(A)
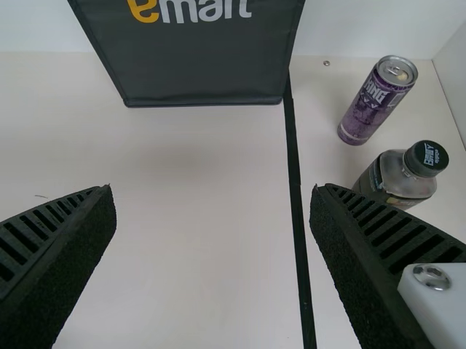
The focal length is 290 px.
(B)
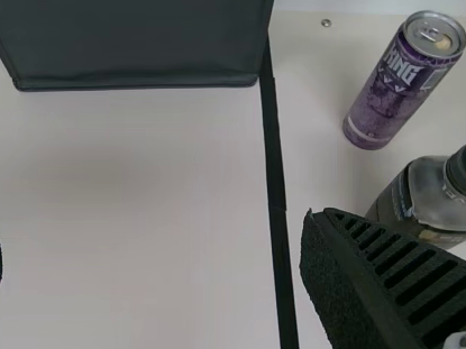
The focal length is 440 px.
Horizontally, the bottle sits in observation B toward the right.
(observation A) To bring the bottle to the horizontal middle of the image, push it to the left.
